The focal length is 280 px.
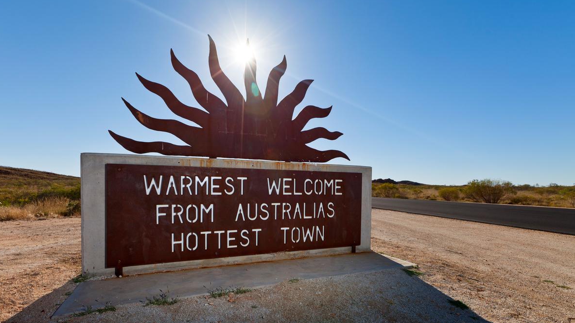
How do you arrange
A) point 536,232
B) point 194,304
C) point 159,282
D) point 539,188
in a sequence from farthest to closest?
point 539,188
point 536,232
point 159,282
point 194,304

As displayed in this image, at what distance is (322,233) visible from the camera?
5.94 metres

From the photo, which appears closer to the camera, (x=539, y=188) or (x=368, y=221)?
(x=368, y=221)

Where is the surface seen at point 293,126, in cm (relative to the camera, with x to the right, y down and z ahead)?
(13, -76, 614)

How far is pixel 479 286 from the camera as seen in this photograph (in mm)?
4568

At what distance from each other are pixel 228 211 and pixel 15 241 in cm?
628

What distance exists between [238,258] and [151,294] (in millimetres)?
1745

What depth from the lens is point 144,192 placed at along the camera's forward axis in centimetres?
455

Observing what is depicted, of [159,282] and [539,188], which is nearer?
[159,282]

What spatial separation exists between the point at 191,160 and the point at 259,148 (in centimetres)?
139

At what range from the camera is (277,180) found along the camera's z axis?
5567 millimetres

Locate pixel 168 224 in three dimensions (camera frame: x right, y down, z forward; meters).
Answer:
(-1.98, 1.04, 4.68)

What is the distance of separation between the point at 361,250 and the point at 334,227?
37.2 inches

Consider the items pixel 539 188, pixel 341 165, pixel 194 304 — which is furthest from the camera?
pixel 539 188

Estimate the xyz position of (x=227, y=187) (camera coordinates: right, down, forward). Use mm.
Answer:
(-1096, 468, 5132)

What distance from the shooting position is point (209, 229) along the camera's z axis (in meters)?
4.96

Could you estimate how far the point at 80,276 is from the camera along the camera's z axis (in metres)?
4.40

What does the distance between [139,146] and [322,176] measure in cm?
355

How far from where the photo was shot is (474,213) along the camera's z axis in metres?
16.6

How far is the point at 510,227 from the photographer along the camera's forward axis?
12142 mm

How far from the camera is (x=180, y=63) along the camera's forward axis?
211 inches

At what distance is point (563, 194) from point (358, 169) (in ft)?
123

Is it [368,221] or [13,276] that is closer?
[13,276]
